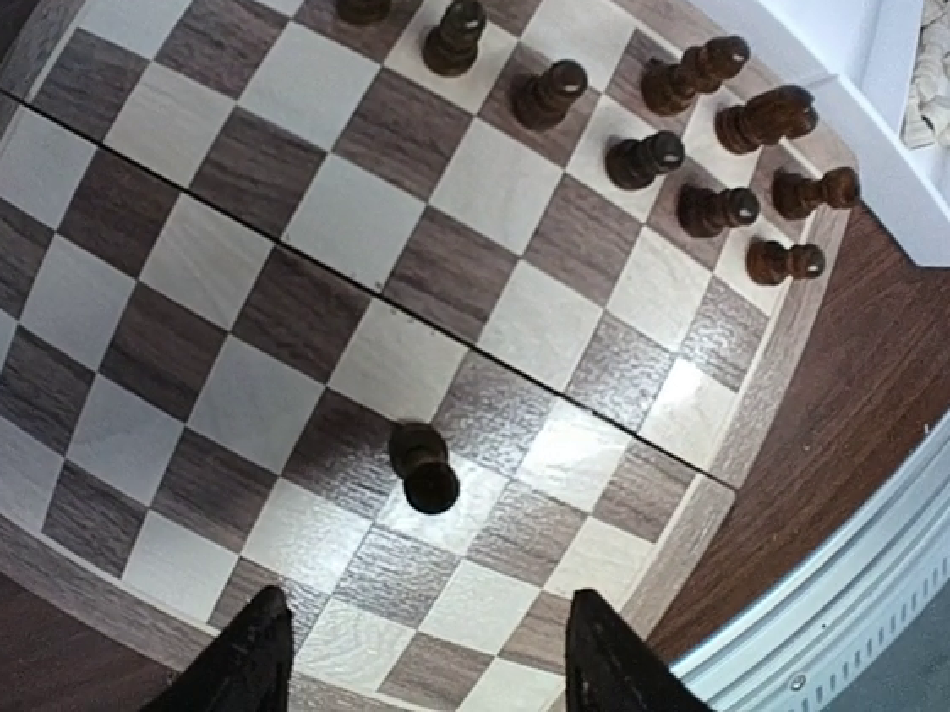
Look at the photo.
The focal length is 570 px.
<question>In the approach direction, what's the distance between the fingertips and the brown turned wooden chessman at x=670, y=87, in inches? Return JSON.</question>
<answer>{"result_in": 4.2}</answer>
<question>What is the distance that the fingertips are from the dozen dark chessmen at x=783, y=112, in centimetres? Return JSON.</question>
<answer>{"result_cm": 16.1}</answer>
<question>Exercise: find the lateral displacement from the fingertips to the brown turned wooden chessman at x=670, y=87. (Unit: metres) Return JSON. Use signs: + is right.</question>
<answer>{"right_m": 0.072}</answer>
